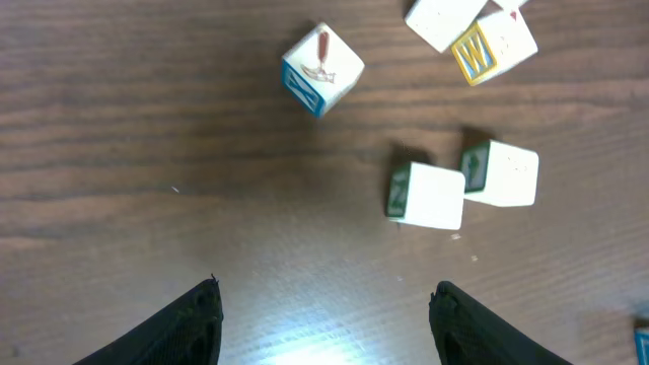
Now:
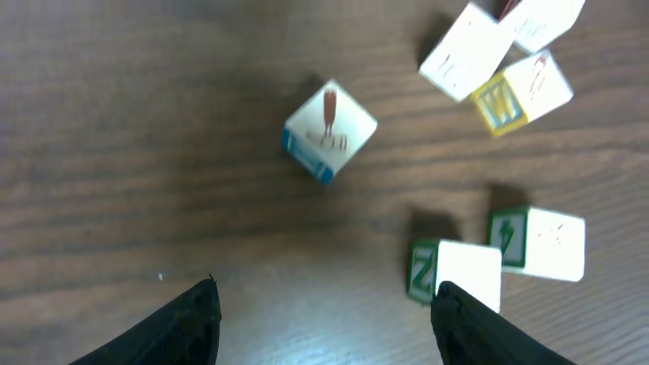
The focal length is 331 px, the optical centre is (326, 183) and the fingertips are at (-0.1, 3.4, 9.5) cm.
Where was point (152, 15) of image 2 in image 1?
out of view
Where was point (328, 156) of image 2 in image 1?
[321, 90]
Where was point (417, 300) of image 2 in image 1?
[393, 221]
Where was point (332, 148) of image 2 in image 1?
[325, 83]
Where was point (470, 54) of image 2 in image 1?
[449, 5]
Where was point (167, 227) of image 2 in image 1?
[180, 149]
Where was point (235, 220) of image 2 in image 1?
[239, 145]
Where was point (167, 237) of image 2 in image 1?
[180, 157]
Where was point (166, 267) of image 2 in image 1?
[179, 183]
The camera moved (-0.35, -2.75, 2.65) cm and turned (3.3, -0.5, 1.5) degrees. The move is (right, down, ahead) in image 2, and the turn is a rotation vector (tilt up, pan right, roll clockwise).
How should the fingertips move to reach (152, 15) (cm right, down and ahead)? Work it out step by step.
Match in image 1: out of view, so can't triangulate
Estimated depth ≈ 17.2 cm
Right of the camera ≈ -9.2 cm
Down from the camera ≈ -8.9 cm
Offset = (right, down, depth) − fingertips = (-9.2, -8.9, 17.2) − (-0.1, 3.4, 9.5) = (-9.1, -12.3, 7.7) cm
Would closing now pinch that exact spot? no
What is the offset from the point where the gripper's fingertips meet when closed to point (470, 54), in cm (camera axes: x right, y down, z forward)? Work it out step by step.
Match in image 1: (449, 5)
Lens distortion: small
Without the rotation = (449, 5) rotated by (-3.3, 0.5, -1.5) degrees = (444, 25)
Disparity in y = 25 − 54 = -29 px
Pixels from centre = 25 − 183 = -158 px
Depth = (focal length × move down − pixels from centre × move ahead) / disparity = (331 × (-2.75) − (-158) × 2.65) / (-29) = (-910.25 − (-418.7)) / (-29) = -491.55 / (-29) = 16.9 cm
Right of the camera = (x − centre x) × depth / focal length = (470 − 326) × 16.9 / 331 = 7.4 cm
Down from the camera = (y − centre y) × depth / focal length = (54 − 183) × 16.9 / 331 = -6.6 cm
Offset = (right, down, depth) − fingertips = (7.4, -6.6, 16.9) − (-0.1, 3.4, 9.5) = (7.5, -10.0, 7.4) cm
Would closing now pinch that exact spot? no
